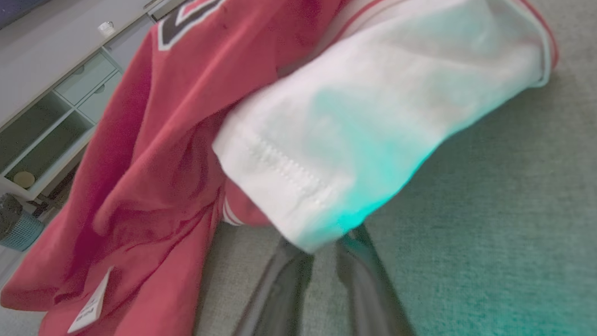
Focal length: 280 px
How far from the sleeve @ 391,97 is the spot at pixel 530,279? Answer in cm. Leave out the unit. Answer: 6.9
How far is the spot at pixel 489,208 from the spot at pixel 86,335? Answer in cm. Leave out the unit. Answer: 21.5
Tell me how far into the scene the sleeve @ 391,97 sits, measured from the camera. Answer in cm. Leave out the unit. Answer: 7.9
Let me check the distance from the spot at pixel 375,193 to the spot at pixel 400,20. Answer in cm. Leave out the unit. Answer: 5.6
Checking: how far is the spot at pixel 489,208 from my camera right now? Answer in cm. Leave out the unit. Answer: 9.5
Give me the range from the camera to the spot at pixel 400,20. Answer in cm. Leave out the unit. Answer: 8.8
